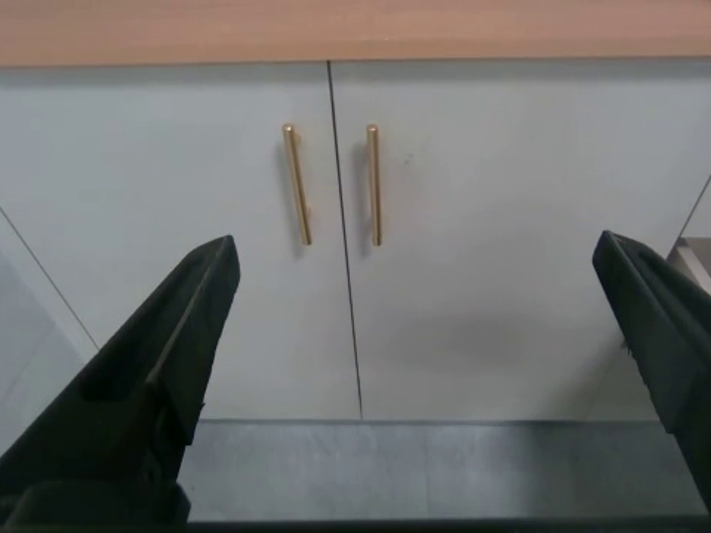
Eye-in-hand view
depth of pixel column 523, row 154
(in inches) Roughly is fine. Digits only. 20
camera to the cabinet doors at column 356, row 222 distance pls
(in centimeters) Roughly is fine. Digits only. 57
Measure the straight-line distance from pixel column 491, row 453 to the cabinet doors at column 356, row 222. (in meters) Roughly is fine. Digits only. 0.62
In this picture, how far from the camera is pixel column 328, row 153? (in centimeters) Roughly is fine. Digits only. 50
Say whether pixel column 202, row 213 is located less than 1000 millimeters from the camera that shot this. Yes
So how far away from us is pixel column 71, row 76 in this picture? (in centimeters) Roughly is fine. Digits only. 46
